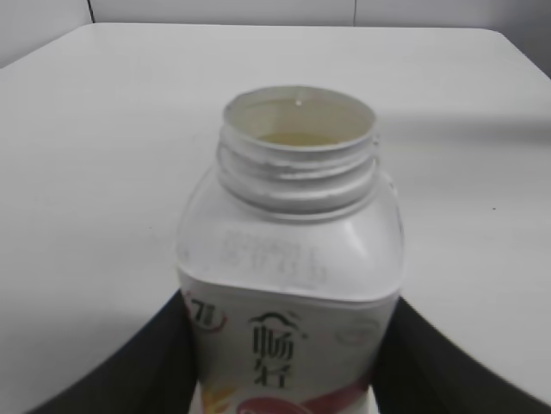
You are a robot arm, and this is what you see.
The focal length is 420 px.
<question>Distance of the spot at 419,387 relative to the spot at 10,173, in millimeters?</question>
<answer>~309 millimeters</answer>
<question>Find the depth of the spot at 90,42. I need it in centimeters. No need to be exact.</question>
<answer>~56 centimeters</answer>
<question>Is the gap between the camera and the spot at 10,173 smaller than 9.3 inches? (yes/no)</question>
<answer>no</answer>
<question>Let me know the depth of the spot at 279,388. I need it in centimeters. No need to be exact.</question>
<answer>~10 centimeters</answer>
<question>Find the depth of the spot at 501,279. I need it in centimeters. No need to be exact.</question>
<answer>~21 centimeters</answer>
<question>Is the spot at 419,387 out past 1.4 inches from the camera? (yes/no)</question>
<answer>yes</answer>
